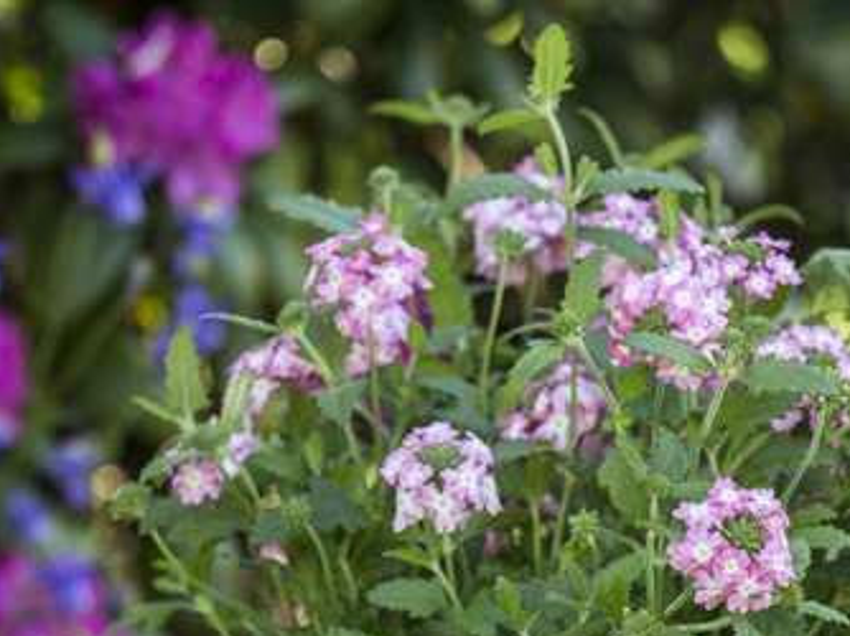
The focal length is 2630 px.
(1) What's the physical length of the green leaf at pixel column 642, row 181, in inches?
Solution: Best guess, 1.8 inches.
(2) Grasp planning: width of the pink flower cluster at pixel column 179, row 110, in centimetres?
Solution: It's about 14.4 centimetres across.
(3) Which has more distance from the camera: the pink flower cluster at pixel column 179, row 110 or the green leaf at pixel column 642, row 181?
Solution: The pink flower cluster is farther.
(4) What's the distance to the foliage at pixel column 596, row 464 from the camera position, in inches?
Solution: 45.6 inches, roughly.
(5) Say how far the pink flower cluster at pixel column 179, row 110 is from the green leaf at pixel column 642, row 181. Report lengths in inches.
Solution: approx 35.4 inches
